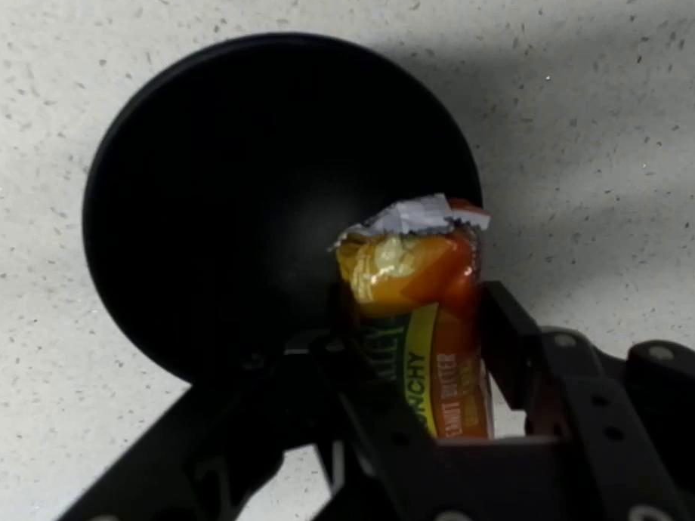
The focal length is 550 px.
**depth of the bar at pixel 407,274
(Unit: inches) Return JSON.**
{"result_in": 6.0}

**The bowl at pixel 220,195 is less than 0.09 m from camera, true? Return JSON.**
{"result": false}

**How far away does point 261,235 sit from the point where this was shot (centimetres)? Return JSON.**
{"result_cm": 22.4}

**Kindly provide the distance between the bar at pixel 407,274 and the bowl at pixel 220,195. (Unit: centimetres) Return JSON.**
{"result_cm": 8.8}

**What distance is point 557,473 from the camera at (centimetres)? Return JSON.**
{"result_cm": 8.9}

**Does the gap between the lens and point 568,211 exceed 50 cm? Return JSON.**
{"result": false}

